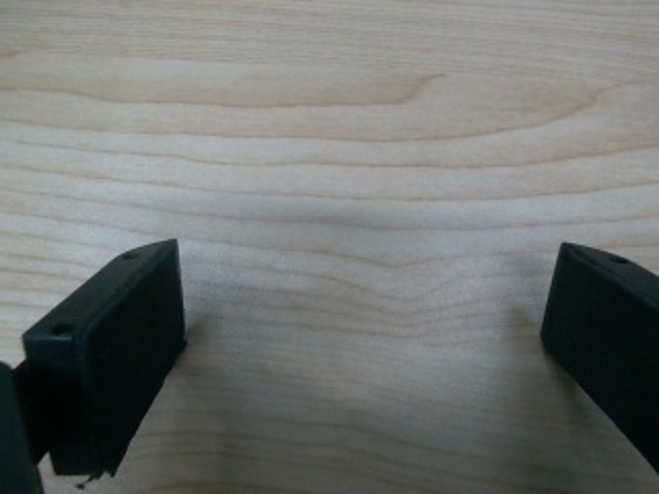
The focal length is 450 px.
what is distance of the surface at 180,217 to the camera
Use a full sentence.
The estimated depth of the surface at 180,217 from the camera is 115 mm.

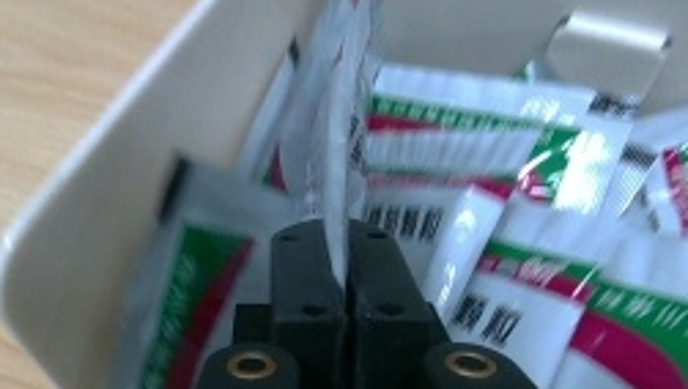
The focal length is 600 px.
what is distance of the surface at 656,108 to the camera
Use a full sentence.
The estimated depth of the surface at 656,108 from the camera is 166 mm.

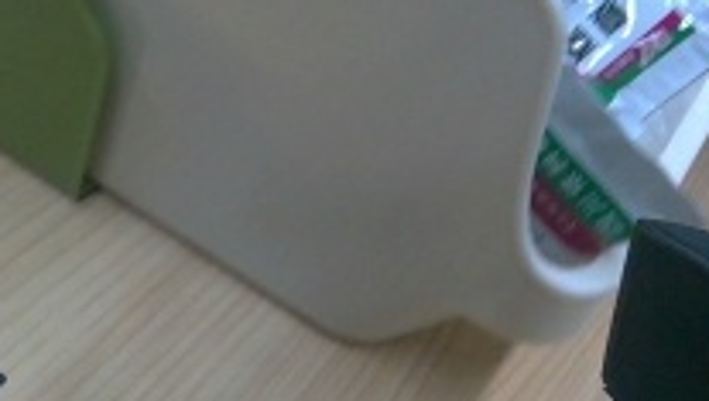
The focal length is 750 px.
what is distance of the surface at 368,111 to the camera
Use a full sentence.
The estimated depth of the surface at 368,111 from the camera is 136 mm.

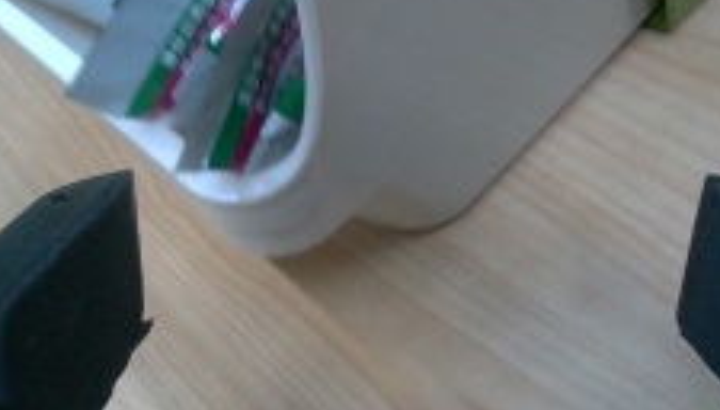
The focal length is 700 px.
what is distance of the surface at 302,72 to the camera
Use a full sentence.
The estimated depth of the surface at 302,72 from the camera is 109 mm.

